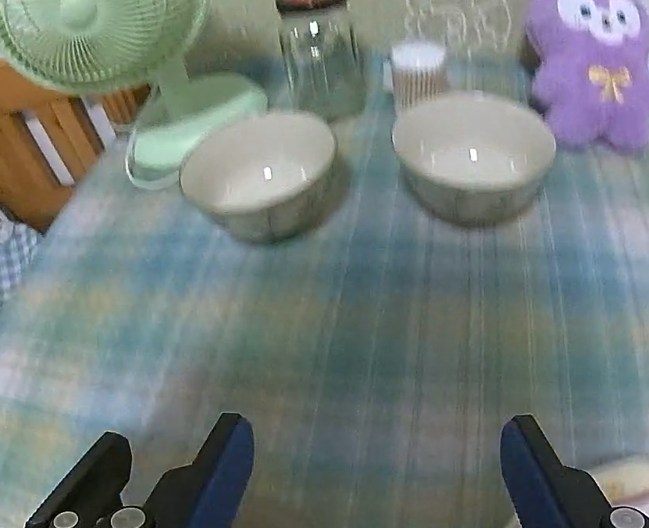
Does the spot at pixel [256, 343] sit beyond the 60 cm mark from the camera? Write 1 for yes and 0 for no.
0
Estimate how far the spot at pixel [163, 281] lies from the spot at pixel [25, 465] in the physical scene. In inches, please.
approx. 7.6 in
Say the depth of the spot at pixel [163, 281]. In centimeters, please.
approx. 39.3 cm
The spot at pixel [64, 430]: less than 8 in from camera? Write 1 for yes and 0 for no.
0
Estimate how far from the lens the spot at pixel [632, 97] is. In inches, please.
approx. 14.8 in
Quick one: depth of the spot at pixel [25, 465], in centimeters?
approx. 29.9 cm
